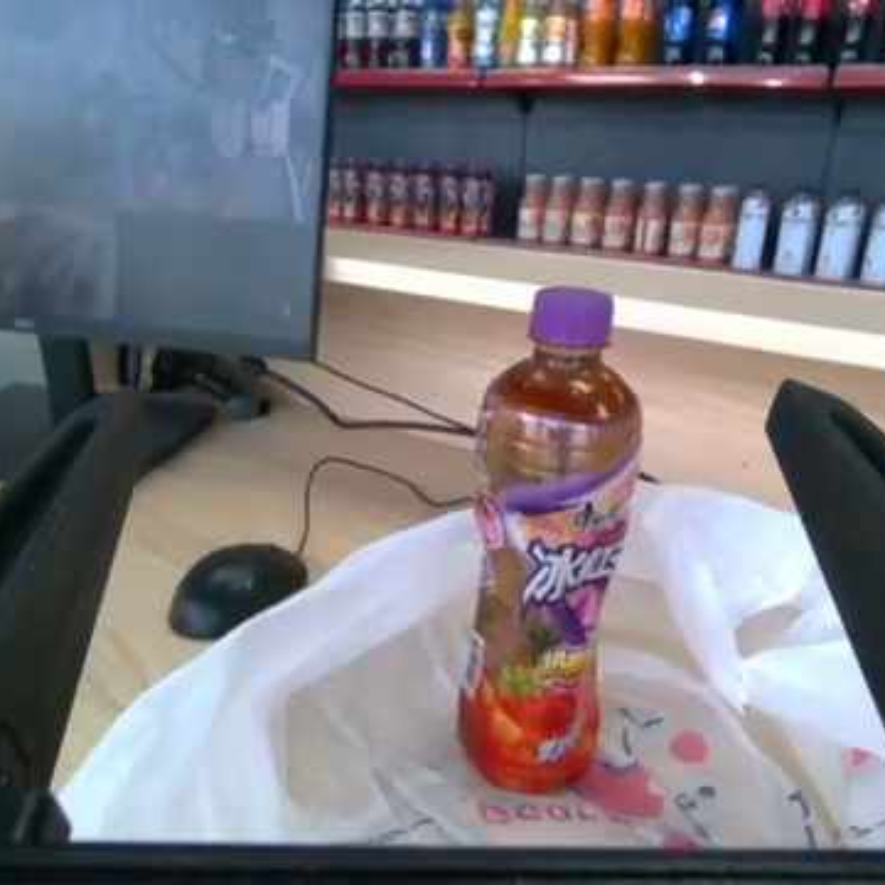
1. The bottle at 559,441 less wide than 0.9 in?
no
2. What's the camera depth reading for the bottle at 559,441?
roughly 11.7 in
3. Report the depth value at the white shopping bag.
roughly 14.5 in
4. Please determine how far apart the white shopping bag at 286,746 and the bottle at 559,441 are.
roughly 7.5 in
